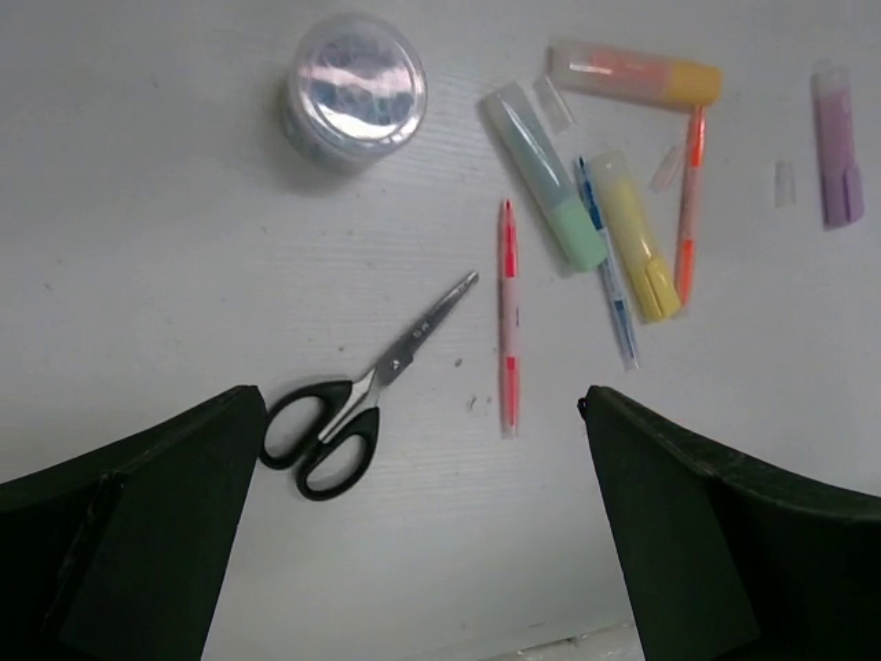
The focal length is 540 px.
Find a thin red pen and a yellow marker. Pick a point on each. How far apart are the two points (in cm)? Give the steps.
Thin red pen: pixel (510, 226), depth ≈ 31.9 cm
Yellow marker: pixel (620, 198), depth ≈ 33.5 cm
Offset in the image plane ≈ 7.4 cm
Depth offset = 33.5 - 31.9 = 1.6 cm
Straight-line distance = √(offset in the image plane² + depth offset²) = √(7.4² + 1.6²) = 7.6 cm
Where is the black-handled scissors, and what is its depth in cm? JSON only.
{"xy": [344, 419], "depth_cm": 29.6}
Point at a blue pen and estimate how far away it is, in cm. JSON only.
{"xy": [610, 271], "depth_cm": 34.5}
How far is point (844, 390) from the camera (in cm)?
46.2
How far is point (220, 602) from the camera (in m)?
0.292
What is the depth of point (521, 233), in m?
0.325
